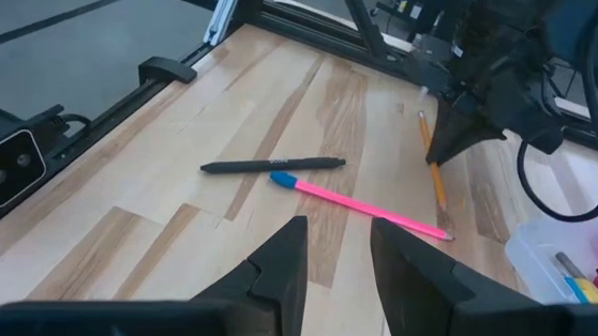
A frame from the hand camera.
(1) Is the point at <35, 108> more in the foreground than the point at <440, 124>?
Solution: no
(2) What depth would a depth sensor at the camera report for the point at <30, 58>? A rough figure will do. Use a full sentence.
Solution: The distance between the lens and the point at <30, 58> is 178cm.
(3) i need the depth for the point at <571, 278>
A rough figure will do. Use a full sentence.
Solution: The photo places the point at <571, 278> at a depth of 31cm.
